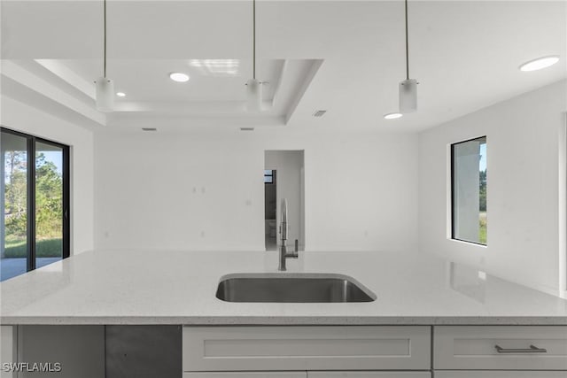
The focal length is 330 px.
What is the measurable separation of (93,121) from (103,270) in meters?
3.99

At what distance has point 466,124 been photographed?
4.48 meters

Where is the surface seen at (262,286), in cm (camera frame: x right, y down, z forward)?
(-10, 45, 151)

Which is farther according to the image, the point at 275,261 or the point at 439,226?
the point at 439,226

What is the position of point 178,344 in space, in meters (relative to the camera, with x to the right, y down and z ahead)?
(-0.46, 0.68, 1.43)

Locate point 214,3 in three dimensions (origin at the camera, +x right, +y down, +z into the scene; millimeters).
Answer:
(-373, -1011, 1770)

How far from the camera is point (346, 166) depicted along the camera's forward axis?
19.5ft

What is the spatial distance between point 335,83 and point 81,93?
9.81ft

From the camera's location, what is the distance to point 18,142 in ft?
12.9

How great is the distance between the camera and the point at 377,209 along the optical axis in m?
5.98

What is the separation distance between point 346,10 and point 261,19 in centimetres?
49

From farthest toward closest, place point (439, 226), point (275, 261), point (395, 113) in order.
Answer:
point (439, 226)
point (395, 113)
point (275, 261)

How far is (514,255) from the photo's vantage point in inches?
144

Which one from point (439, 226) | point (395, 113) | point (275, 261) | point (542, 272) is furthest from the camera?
point (439, 226)

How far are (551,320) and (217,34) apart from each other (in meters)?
2.15

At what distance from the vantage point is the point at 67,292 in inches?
46.6

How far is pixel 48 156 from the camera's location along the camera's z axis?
4.56 m

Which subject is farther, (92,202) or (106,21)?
(92,202)

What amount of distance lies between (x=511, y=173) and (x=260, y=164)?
12.3ft

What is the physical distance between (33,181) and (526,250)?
5902mm

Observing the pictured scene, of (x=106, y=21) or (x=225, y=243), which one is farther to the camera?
(x=225, y=243)

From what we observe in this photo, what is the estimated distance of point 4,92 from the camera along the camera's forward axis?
11.2 ft

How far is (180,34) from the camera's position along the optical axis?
208 centimetres
